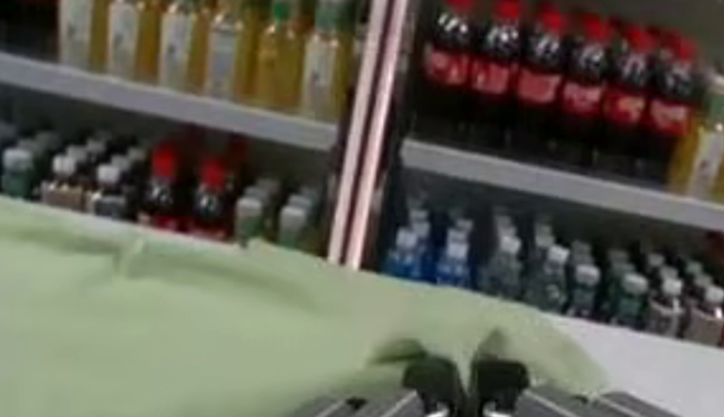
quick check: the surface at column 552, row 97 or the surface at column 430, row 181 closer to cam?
The surface at column 552, row 97
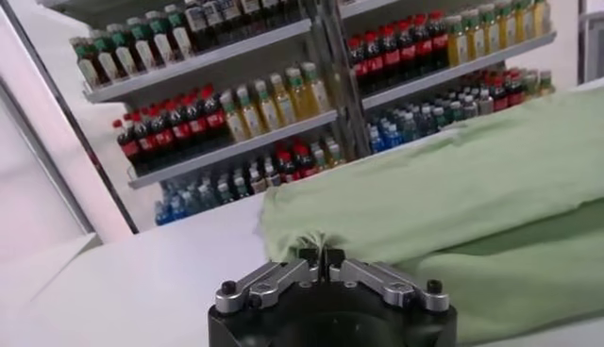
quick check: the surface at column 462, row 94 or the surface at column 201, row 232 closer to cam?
The surface at column 201, row 232
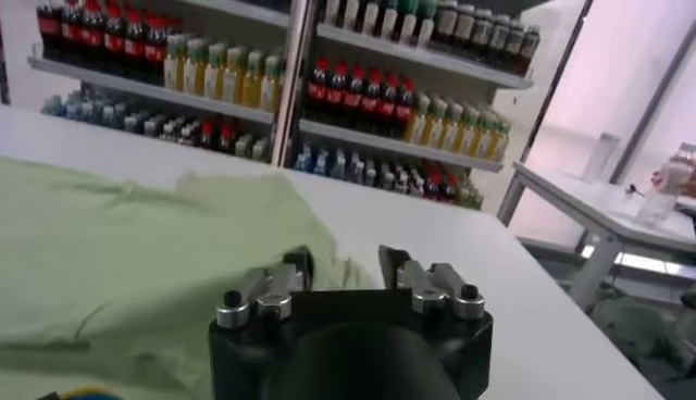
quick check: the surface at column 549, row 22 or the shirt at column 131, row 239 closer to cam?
The shirt at column 131, row 239
